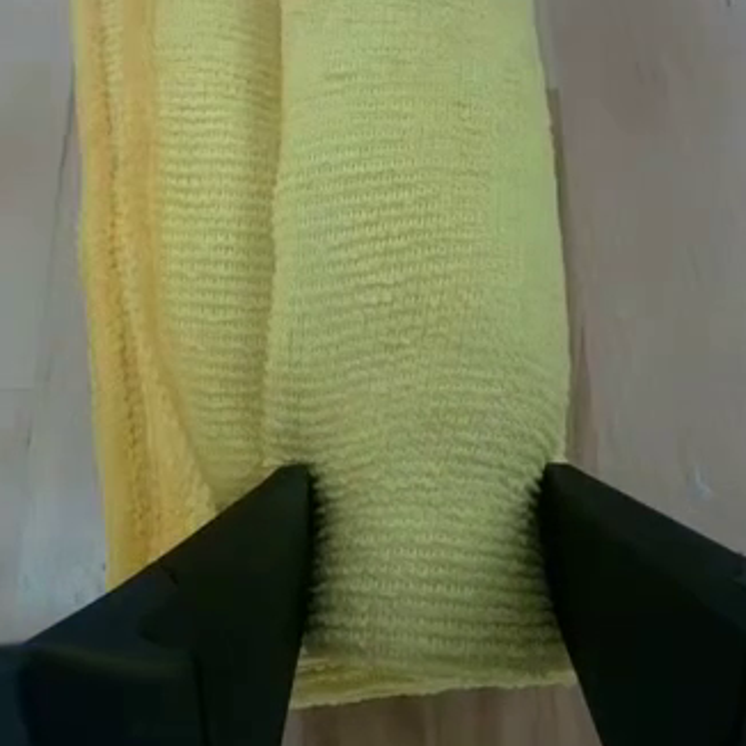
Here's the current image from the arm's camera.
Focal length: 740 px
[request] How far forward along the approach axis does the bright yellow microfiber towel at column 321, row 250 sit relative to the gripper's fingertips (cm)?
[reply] 1.0
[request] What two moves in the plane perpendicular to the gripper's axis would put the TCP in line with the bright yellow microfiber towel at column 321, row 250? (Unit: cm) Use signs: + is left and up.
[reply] (1.4, 3.5)
